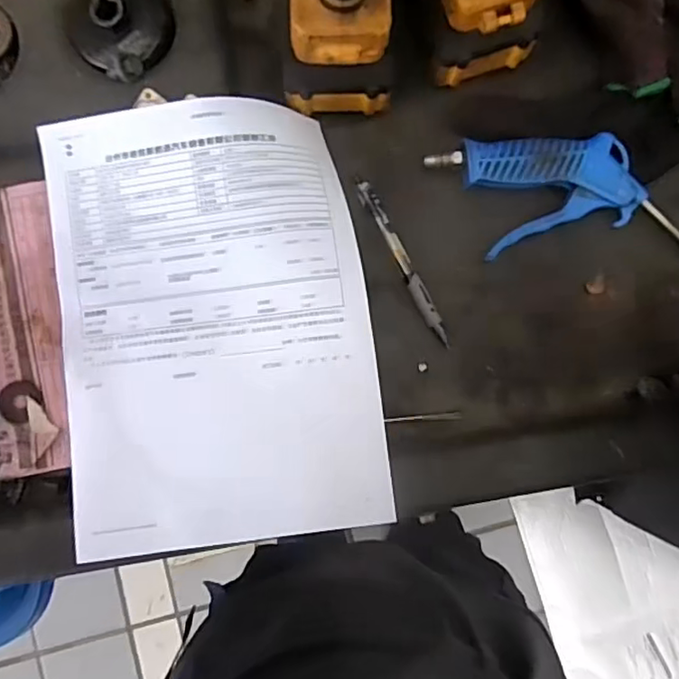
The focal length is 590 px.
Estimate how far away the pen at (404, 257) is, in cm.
43.2
